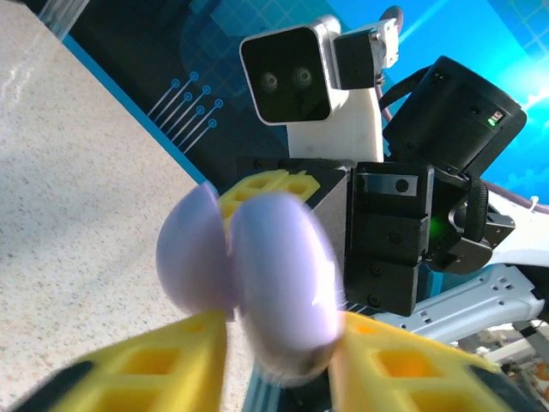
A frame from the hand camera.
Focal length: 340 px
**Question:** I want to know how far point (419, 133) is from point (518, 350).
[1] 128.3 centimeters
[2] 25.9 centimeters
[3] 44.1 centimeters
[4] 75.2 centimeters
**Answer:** 1

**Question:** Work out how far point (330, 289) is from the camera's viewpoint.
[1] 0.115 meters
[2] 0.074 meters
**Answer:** 2

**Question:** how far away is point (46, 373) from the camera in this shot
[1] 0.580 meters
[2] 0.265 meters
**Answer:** 2

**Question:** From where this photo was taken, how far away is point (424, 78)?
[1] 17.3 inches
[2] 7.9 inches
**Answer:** 2

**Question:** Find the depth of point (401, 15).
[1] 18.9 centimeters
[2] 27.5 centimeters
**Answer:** 1

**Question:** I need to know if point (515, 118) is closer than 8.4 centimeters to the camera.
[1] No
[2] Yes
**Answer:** 1

